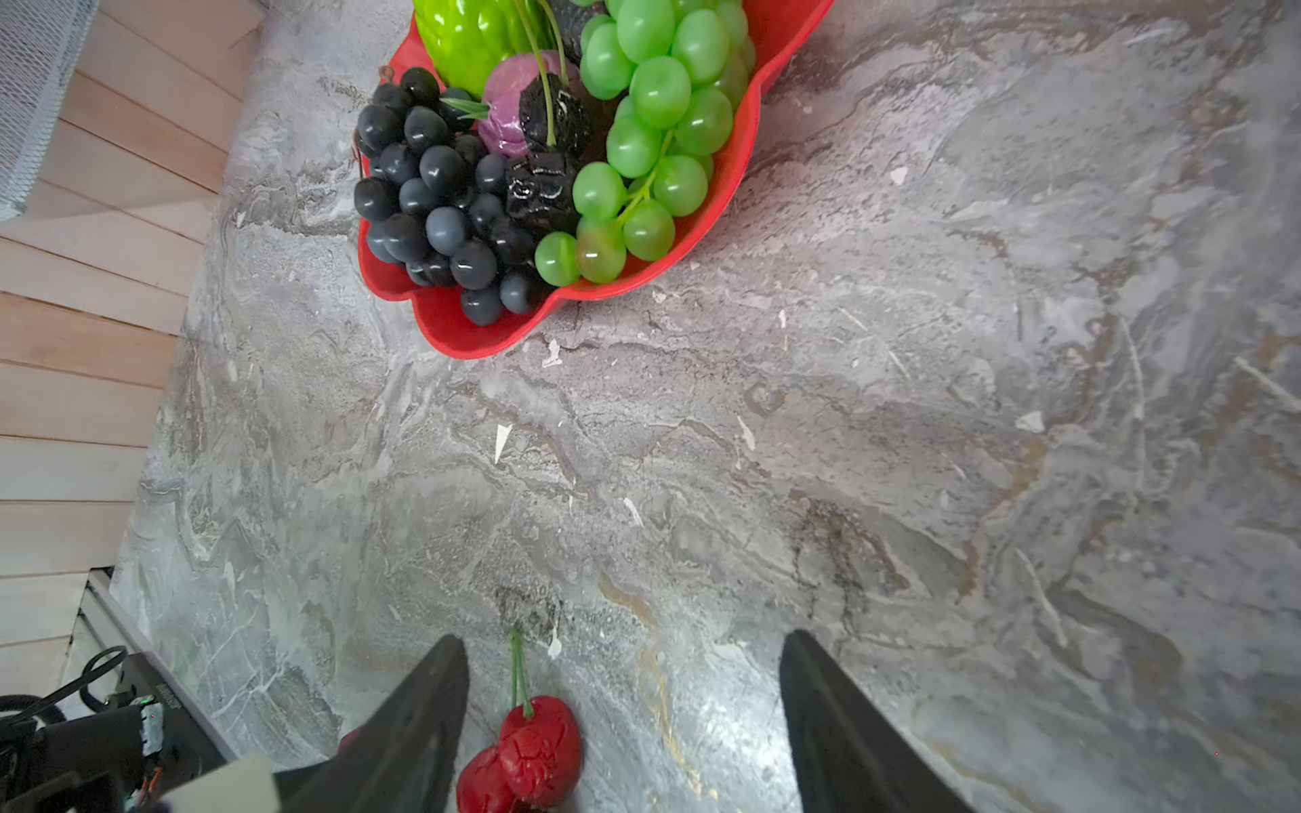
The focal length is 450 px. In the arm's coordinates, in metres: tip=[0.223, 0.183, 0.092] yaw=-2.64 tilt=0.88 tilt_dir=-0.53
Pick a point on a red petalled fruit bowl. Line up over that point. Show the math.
Red petalled fruit bowl: pixel (494, 337)
Where the gripper would land: (735, 603)
Offset right in the image: about -0.076 m
Offset up in the image: about 0.095 m
Image right, in the arm's axes = (cos(yaw), sin(yaw)) = (cos(-2.64), sin(-2.64)) = (-0.877, -0.481)
Image up, in the arm's axes = (-sin(yaw), cos(yaw)) = (0.481, -0.877)
Move = offset right * image right + offset up * image up = -0.076 * (-0.877, -0.481) + 0.095 * (0.481, -0.877) = (0.112, -0.047) m
Goal = tip + move = (0.223, 0.183) + (0.112, -0.047) = (0.335, 0.136) m
Distance to move = sqrt(0.112^2 + (-0.047)^2) = 0.121 m
Lined up already (within 0.02 m)? 0.121 >= 0.02, so no
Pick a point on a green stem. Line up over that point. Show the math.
Green stem: pixel (517, 639)
Where the gripper would land: (735, 603)
Offset right in the image: about -0.097 m
Offset up in the image: about -0.020 m
Image right, in the arm's axes = (cos(yaw), sin(yaw)) = (cos(-2.64), sin(-2.64)) = (-0.877, -0.481)
Image up, in the arm's axes = (-sin(yaw), cos(yaw)) = (0.481, -0.877)
Move = offset right * image right + offset up * image up = -0.097 * (-0.877, -0.481) + (-0.020) * (0.481, -0.877) = (0.075, 0.064) m
Goal = tip + move = (0.223, 0.183) + (0.075, 0.064) = (0.298, 0.247) m
Distance to move = sqrt(0.075^2 + 0.064^2) = 0.099 m
Lined up already (within 0.02 m)? 0.099 >= 0.02, so no
